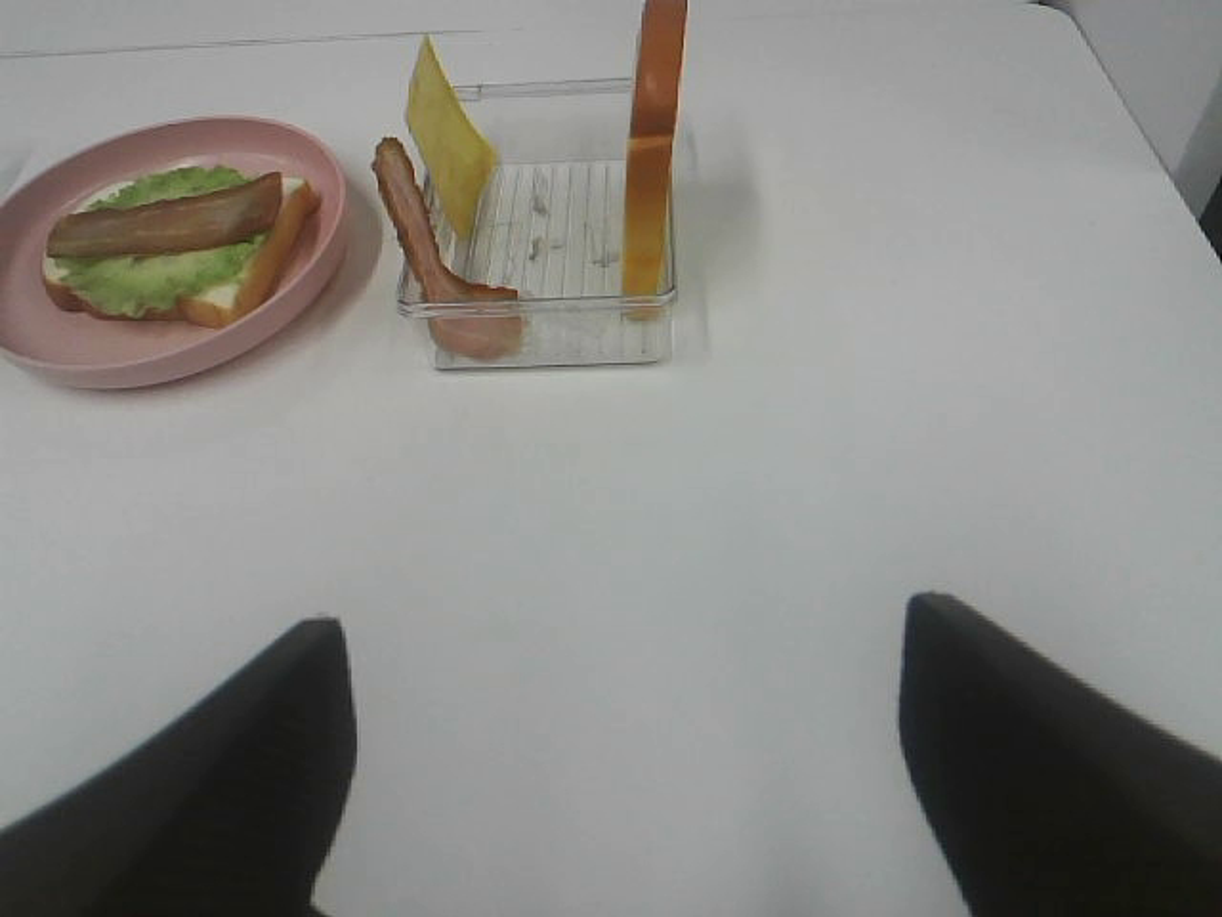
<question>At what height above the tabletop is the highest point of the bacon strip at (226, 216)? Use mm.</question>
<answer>Its top is 37 millimeters up.</answer>
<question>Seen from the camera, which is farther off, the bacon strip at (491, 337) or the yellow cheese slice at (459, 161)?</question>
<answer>The yellow cheese slice sits farther back.</answer>
